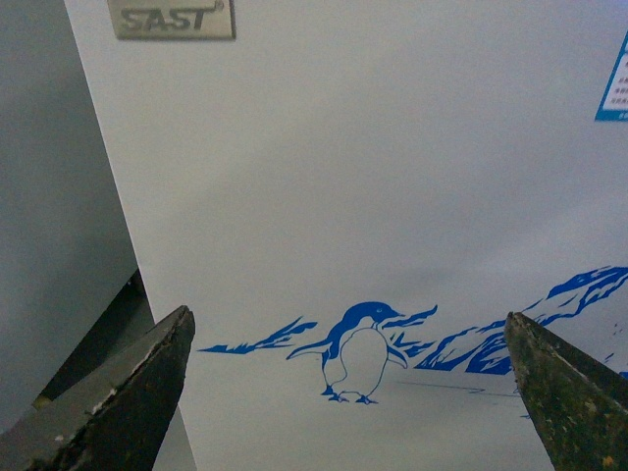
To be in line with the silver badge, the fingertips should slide 8.7 centimeters left.
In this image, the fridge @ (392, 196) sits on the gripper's right.
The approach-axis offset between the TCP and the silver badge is 16.9 centimeters.
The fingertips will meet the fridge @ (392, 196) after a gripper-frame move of 4.4 centimeters right, 3.4 centimeters down and 16.1 centimeters forward.
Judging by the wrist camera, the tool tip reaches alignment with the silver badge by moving up.
